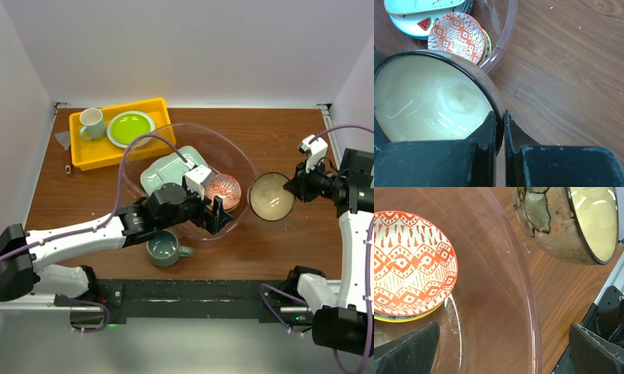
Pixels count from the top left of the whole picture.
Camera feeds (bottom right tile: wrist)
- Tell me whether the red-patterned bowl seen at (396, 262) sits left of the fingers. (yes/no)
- yes
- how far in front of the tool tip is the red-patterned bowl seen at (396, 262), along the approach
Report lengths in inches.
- In the pointing direction, the distance still to close between the jaws and the red-patterned bowl seen at (396, 262) is 5.3 inches.
